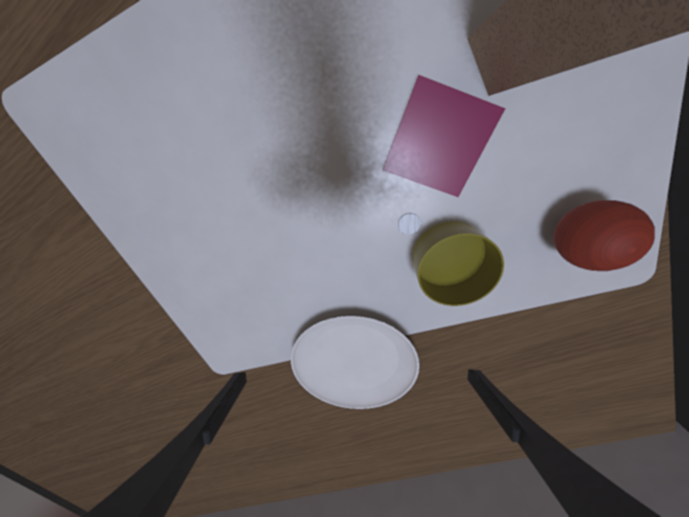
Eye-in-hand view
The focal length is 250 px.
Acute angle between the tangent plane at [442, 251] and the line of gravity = 90°
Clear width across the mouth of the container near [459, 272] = 80 millimeters
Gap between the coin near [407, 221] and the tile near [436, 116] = 31 millimeters
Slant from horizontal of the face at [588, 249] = 49°
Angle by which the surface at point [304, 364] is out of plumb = 64°
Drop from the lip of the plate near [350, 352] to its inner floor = 15 millimeters
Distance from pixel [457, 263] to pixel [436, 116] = 157 millimeters
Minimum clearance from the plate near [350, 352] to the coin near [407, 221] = 115 millimeters
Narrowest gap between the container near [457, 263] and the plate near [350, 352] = 69 millimeters
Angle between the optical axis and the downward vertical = 26°
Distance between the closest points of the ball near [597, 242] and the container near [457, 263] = 54 millimeters
